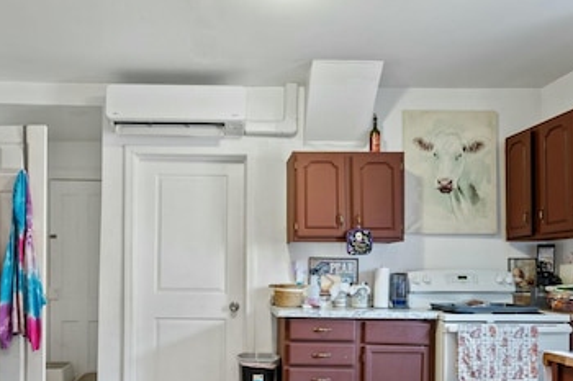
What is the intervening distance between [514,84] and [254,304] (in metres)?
2.47

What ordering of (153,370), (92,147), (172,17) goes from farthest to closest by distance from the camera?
(92,147) → (153,370) → (172,17)

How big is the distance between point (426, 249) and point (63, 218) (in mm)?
3044

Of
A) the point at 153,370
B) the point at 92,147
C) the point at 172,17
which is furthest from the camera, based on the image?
the point at 92,147

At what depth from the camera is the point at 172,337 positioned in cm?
305

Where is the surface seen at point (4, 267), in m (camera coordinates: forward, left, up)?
(2.54, 1.79, -0.48)

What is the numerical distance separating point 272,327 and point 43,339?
5.11 ft

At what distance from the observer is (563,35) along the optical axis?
9.25 ft

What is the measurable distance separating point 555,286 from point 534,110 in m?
1.33

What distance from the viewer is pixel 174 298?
122 inches

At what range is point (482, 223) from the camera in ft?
10.9

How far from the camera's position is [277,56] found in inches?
114

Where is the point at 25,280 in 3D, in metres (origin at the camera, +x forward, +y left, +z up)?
(2.59, 1.68, -0.58)

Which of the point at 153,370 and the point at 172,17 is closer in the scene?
the point at 172,17

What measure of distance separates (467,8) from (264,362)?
2300mm

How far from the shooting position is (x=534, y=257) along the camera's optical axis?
333 cm

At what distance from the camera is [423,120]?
346 cm

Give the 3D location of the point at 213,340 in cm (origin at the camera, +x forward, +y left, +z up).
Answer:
(308, 55, -112)

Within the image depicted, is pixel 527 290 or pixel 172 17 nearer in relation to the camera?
pixel 172 17

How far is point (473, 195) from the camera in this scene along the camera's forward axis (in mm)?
3366

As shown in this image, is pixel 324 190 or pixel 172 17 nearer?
pixel 172 17

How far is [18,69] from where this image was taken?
288 centimetres

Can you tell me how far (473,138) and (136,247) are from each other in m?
2.61
